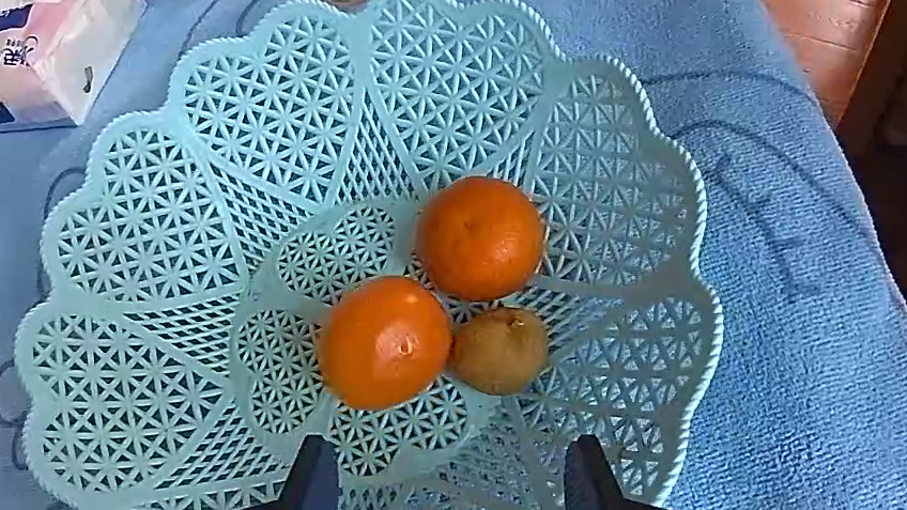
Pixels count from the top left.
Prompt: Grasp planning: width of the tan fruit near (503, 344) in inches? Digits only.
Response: 1.1

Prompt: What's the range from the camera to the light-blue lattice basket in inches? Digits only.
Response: 9.4

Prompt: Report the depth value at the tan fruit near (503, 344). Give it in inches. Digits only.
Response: 7.4

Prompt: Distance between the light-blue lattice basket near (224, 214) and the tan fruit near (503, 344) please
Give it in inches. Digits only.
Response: 4.8

